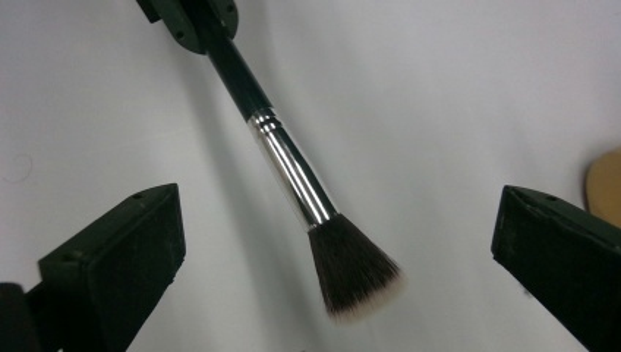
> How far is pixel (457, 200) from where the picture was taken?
Approximately 0.170 m.
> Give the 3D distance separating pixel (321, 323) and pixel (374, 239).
Approximately 0.049 m.
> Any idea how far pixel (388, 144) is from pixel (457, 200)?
Approximately 0.047 m.
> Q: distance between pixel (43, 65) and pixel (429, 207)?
Approximately 0.215 m.
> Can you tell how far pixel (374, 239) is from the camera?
Approximately 0.163 m.
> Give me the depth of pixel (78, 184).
Approximately 0.156 m.
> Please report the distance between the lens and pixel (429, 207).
Approximately 0.168 m.
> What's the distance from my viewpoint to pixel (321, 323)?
Approximately 0.155 m.
